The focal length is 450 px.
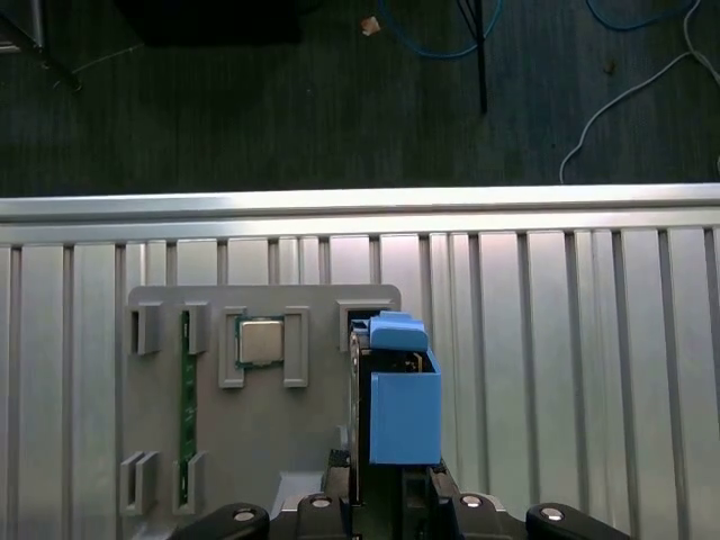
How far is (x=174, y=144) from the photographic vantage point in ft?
3.81

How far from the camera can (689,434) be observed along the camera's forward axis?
349 millimetres

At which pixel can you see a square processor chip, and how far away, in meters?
[262,341], 0.323 meters

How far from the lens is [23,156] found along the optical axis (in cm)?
114.9

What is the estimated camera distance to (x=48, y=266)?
1.101 ft

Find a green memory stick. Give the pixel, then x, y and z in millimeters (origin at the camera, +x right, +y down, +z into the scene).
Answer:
[185,395], at (-122, 84, 307)

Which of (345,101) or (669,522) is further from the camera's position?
(345,101)

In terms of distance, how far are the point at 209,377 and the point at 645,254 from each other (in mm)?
357

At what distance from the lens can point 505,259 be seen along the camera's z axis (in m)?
0.35

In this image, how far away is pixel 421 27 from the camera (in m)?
1.22

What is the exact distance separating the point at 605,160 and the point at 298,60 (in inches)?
34.85

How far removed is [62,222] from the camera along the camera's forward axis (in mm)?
342

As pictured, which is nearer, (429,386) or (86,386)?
(429,386)

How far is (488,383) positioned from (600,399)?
9.1 cm

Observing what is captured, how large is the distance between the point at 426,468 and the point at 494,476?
0.25 meters

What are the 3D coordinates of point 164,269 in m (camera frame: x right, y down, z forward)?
(-0.150, -0.004, 0.340)

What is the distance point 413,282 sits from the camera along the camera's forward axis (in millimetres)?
348

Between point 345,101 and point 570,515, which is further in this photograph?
point 345,101

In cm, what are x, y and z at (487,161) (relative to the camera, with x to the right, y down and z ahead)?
(34.4, -30.7, 119.9)
